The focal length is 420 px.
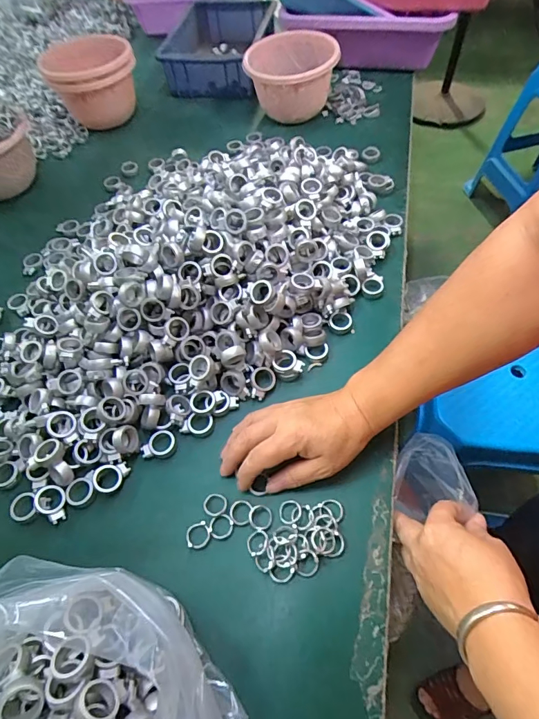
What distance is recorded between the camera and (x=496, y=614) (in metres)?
0.256

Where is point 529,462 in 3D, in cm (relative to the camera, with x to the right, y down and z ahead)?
(41.5, 16.5, 67.2)

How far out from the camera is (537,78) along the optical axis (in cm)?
114.4

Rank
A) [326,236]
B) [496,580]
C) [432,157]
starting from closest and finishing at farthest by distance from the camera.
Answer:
1. [496,580]
2. [326,236]
3. [432,157]

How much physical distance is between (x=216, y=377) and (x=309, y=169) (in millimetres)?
285

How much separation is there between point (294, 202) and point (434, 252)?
115.1cm

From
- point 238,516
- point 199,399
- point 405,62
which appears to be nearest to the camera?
point 238,516

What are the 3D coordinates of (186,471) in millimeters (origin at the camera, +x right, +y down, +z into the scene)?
(-80, 108, 407)

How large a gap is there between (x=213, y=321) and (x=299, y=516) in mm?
216

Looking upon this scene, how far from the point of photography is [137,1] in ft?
2.956

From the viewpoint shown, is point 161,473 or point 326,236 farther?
point 326,236

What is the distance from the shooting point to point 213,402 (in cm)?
42.2

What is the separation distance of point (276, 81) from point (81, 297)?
428mm

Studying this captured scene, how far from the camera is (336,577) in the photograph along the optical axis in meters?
0.345

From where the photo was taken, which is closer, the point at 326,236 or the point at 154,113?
the point at 326,236

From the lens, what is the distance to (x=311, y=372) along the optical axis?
453 millimetres

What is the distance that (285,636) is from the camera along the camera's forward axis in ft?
1.069

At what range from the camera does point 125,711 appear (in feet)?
0.882

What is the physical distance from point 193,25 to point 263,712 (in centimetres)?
103.0

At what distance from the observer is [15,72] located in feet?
3.051

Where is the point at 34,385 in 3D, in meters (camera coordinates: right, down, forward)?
(-0.243, 0.027, 0.436)

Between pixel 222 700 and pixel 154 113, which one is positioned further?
pixel 154 113

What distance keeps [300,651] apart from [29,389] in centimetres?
35.1
